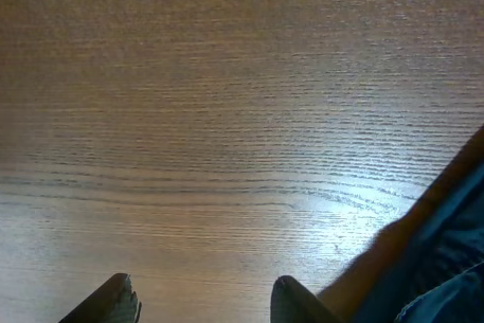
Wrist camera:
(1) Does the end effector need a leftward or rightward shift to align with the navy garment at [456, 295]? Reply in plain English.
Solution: For alignment with the navy garment at [456, 295], the direction of travel is right.
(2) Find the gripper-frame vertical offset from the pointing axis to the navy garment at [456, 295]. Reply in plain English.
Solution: The up/down offset of the navy garment at [456, 295] from the tool axis, in the tool frame, is 3.3 inches down.
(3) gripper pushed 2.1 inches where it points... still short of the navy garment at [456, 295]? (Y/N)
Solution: Y
